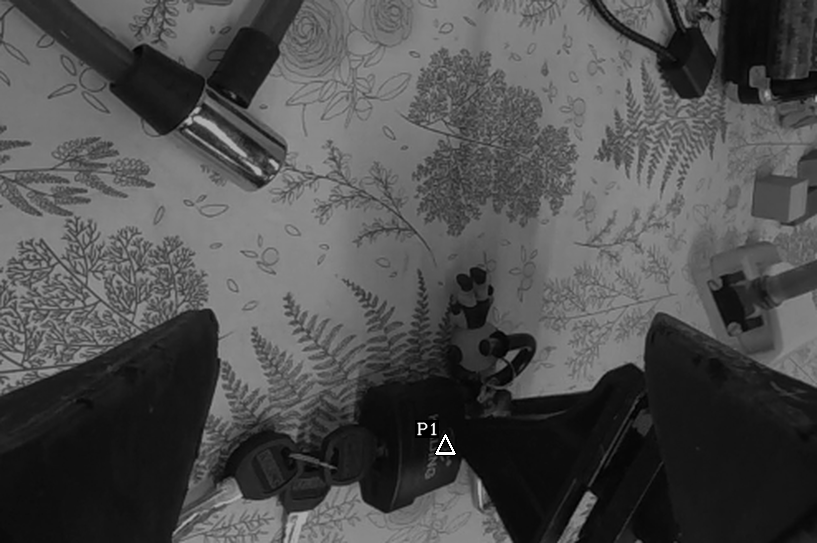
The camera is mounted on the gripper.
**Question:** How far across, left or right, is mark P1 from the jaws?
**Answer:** Right by 0.007 meters

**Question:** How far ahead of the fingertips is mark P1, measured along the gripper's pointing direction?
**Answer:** 0.062 meters

